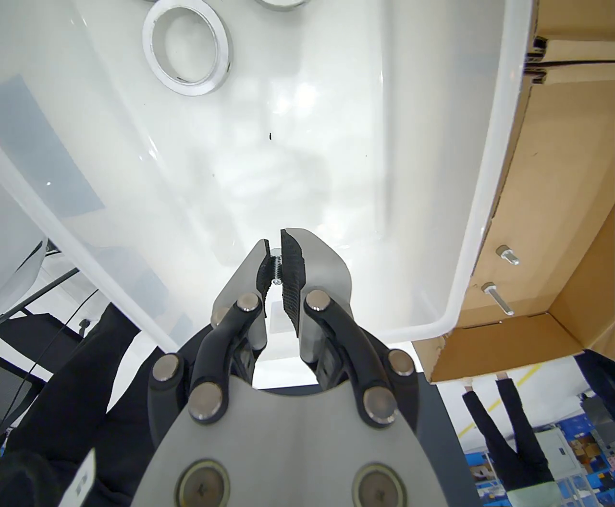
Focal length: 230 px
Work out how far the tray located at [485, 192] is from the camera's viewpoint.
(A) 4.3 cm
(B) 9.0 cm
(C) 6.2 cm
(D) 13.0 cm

(B) 9.0 cm

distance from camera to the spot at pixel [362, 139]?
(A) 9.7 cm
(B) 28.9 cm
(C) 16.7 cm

(C) 16.7 cm

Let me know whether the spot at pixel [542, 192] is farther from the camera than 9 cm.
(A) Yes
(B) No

(A) Yes

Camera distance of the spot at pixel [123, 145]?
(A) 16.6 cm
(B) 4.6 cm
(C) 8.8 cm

(A) 16.6 cm

